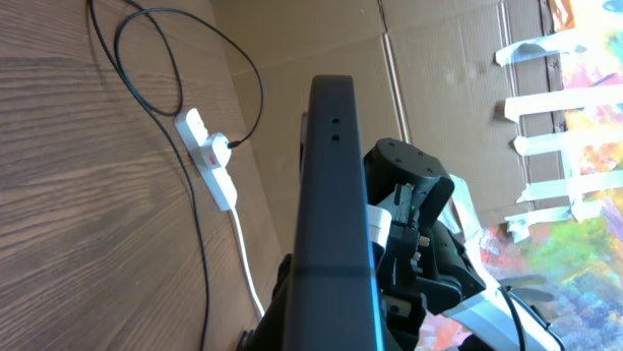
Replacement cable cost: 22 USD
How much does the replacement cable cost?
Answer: The replacement cable costs 22 USD.
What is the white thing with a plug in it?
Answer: It is a power strip.
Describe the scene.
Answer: A tilted view shows a brown wood-grain surface with a black cable and a white power strip on it. Beside it is a cardboard wall, with a colourful, paint-like sheet and strips of pale tape to the right. A dark gripper part fills the middle foreground, and a black and white mechanical arm is behind it.
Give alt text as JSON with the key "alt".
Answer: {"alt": "Tilted view past a dark gripper part of a wood-grain surface, a cardboard wall and a black and white mechanical arm"}
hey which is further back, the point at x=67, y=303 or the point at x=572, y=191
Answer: the point at x=572, y=191
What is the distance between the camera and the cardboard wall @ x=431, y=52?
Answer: 87.6 cm
